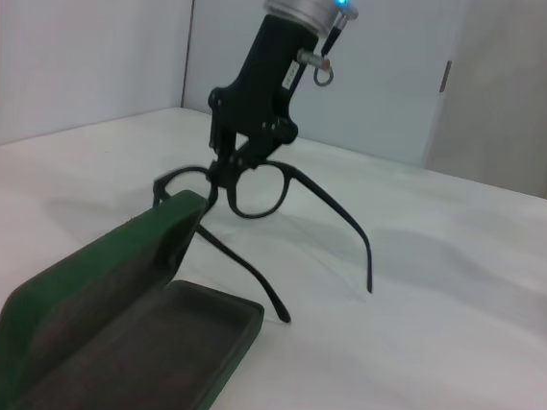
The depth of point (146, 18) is 782 mm.
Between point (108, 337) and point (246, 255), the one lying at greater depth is point (246, 255).
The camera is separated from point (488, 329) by 428 mm.
